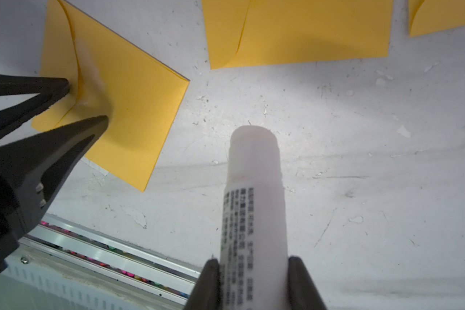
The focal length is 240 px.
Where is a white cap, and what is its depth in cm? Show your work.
Pixel: (244, 166)
Endpoints: (229, 154), (279, 154)
Apparent size = 279 - 229 = 50 px
Actual size ≈ 2.1 cm
Distance from the camera = focal length · actual size / apparent size = 240 · 2.1 / 50 = 10.1 cm
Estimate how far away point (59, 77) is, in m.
0.191
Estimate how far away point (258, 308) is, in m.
0.070
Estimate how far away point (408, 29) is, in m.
0.138
